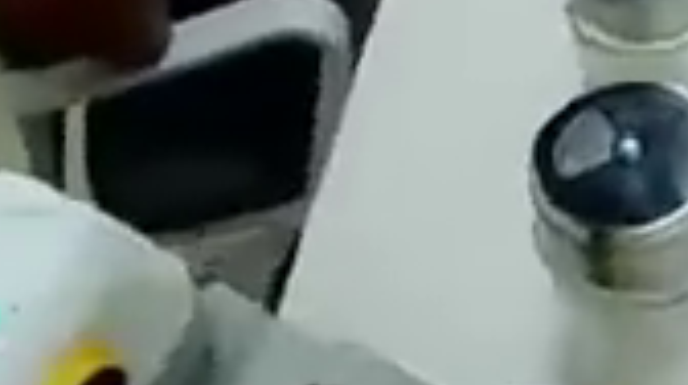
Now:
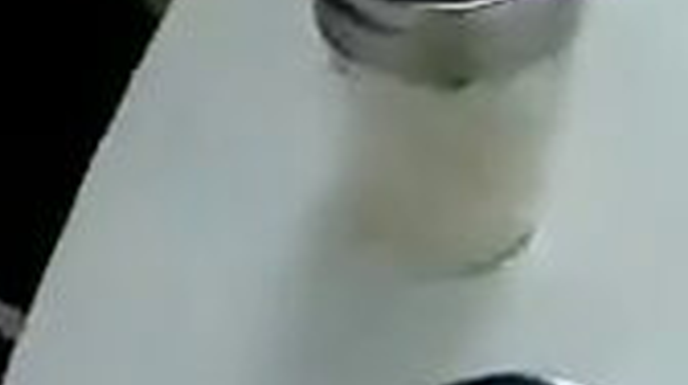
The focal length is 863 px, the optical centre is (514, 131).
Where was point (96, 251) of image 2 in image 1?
out of view
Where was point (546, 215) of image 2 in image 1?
out of view
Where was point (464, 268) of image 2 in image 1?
out of view
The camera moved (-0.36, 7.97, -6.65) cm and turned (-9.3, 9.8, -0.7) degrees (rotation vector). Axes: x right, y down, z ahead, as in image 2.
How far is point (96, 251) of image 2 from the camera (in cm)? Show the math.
In image 1: out of view, so can't triangulate
Estimated depth: about 23.9 cm
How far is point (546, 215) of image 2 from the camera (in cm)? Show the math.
In image 1: out of view, so can't triangulate
Estimated depth: about 25.5 cm
